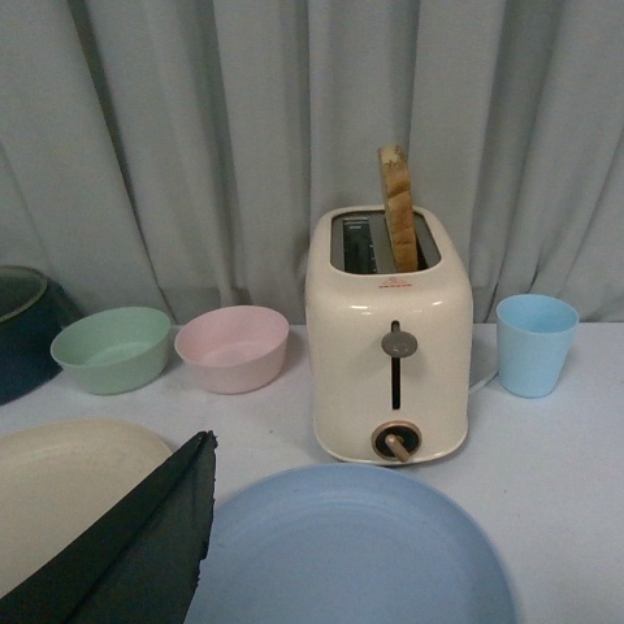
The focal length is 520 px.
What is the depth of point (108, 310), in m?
0.64
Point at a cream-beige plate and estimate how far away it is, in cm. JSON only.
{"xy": [27, 490], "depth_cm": 41.9}
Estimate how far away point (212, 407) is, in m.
0.51
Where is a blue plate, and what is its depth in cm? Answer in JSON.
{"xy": [330, 542], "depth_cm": 36.9}
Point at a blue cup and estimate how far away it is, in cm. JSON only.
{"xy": [527, 363], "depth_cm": 49.2}
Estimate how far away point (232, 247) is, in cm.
58.4
